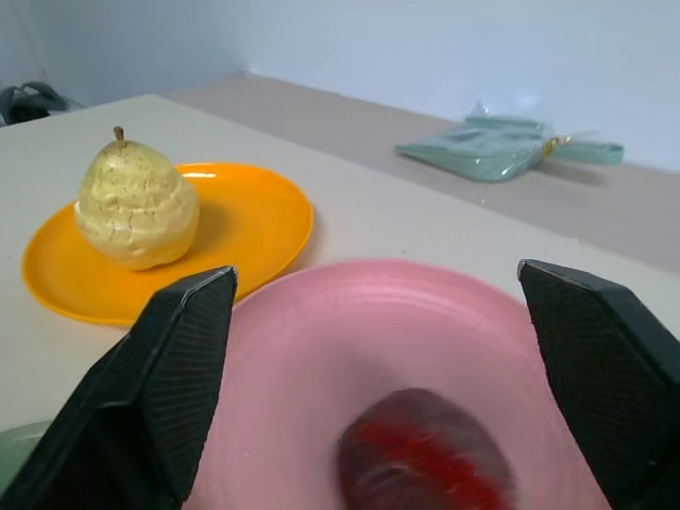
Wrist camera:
<question>Of point x=328, y=441 and the yellow-orange plate located at x=266, y=230, is the latter farther from the camera?</question>
<answer>yes</answer>
<question>Distance of point x=104, y=323 from the lens? Tell me briefly.</question>
<answer>Point x=104, y=323 sits about 22.8 cm away.</answer>
<question>Which of point x=343, y=381 and point x=286, y=491 is at the front, depth-wise? Tell me briefly.</question>
<answer>Point x=286, y=491 is in front.</answer>
